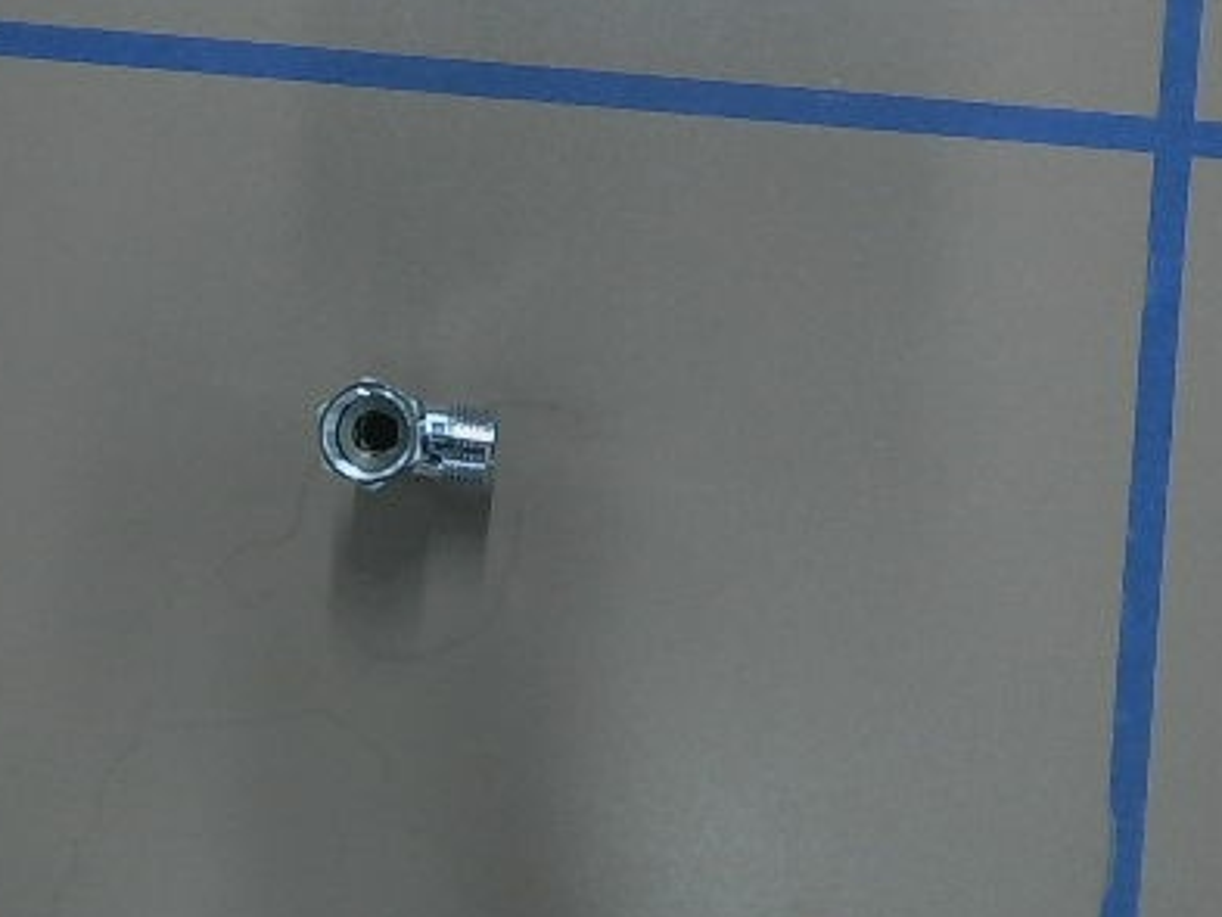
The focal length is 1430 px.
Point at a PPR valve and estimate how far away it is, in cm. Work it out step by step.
Pixel: (380, 436)
Endpoints: (318, 433), (495, 433)
Apparent span = 495 - 318 = 177 px
True span ~ 4.5 cm
Depth = focal length * true span / apparent span = 1430 * 4.5 / 177 = 36.4 cm
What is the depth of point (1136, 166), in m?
0.395
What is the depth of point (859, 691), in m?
0.388
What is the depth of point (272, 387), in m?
0.400
